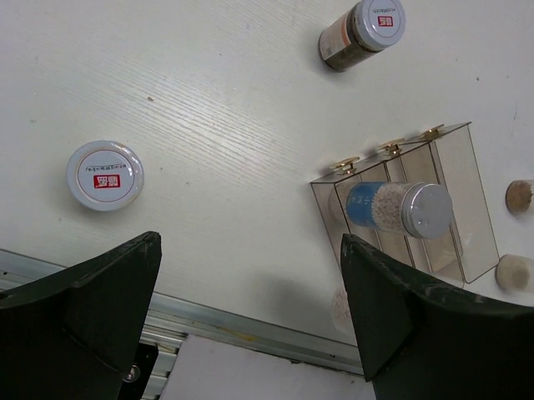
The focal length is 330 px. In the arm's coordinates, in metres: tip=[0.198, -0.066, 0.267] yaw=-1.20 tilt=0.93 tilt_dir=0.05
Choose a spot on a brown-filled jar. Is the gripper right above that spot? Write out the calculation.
Brown-filled jar: at (373, 25)
Spot straight below the gripper: (172, 212)
Offset right in the image ≈ 0.200 m
Offset up in the image ≈ 0.209 m
Image right, in the arm's axes = (cos(yaw), sin(yaw)) = (cos(-1.20), sin(-1.20)) = (0.362, -0.932)
Image up, in the arm's axes = (-sin(yaw), cos(yaw)) = (0.932, 0.362)
Move = offset right * image right + offset up * image up = 0.200 * (0.362, -0.932) + 0.209 * (0.932, 0.362) = (0.267, -0.111) m
Goal = tip + move = (0.198, -0.066) + (0.267, -0.111) = (0.465, -0.177) m
Length of the move = sqrt(0.267^2 + (-0.111)^2) = 0.289 m
Lined up (within 0.02 m)? 0.289 >= 0.02, so no
